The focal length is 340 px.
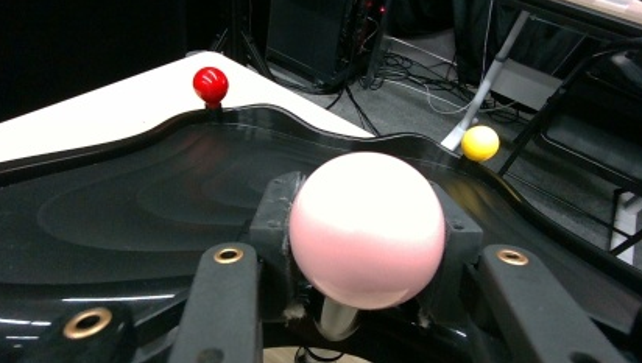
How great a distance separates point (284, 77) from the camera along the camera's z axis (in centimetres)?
178.0

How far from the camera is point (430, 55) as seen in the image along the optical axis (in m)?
2.07

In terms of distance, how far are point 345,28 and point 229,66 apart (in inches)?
42.93

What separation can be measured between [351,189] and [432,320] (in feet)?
0.12

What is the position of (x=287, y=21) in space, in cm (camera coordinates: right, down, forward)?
(-15.9, -76.3, 160.4)

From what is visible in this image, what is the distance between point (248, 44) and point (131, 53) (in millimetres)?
466

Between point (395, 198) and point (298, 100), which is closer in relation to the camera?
point (395, 198)

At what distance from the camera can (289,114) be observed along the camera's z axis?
0.33 m

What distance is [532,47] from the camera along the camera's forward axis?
66.86 inches

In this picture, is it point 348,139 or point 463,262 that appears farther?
point 348,139

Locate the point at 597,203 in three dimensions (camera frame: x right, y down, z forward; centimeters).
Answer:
(119.6, 9.4, 145.3)

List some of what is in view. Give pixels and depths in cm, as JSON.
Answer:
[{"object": "red ball", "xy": [209, 84], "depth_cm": 29.1}, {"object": "pink ball", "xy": [366, 229], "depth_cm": 7.0}, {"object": "yellow ball", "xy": [480, 142], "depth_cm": 29.7}]

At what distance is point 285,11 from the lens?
1580mm

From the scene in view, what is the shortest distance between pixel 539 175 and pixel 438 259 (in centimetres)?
175.1

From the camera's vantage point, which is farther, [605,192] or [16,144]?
[605,192]

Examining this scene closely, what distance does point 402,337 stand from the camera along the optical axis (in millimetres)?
88

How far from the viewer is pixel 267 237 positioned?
2.97 inches

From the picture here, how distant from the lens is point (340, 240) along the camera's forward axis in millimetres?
70
